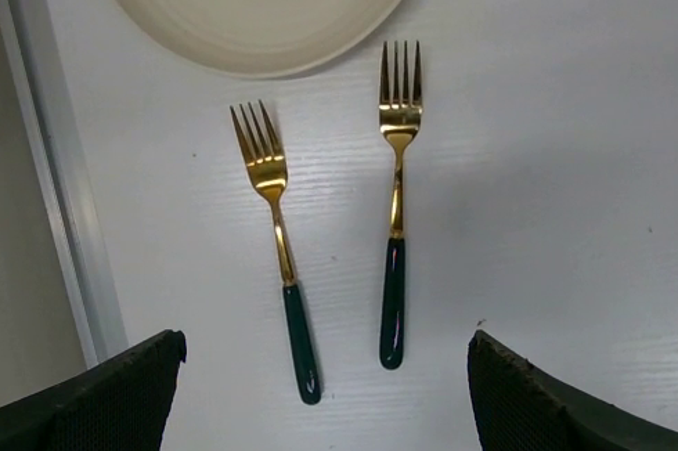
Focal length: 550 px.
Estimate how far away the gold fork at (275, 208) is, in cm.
34.0
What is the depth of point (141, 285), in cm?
35.7
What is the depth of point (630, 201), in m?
0.307
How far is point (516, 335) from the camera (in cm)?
33.3
